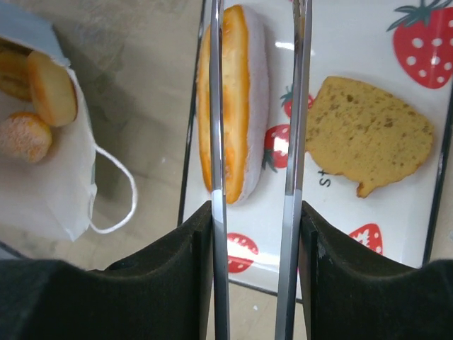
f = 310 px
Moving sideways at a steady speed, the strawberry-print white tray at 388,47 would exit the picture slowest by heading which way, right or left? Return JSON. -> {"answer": "left"}
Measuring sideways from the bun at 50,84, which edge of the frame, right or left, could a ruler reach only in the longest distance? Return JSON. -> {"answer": "right"}
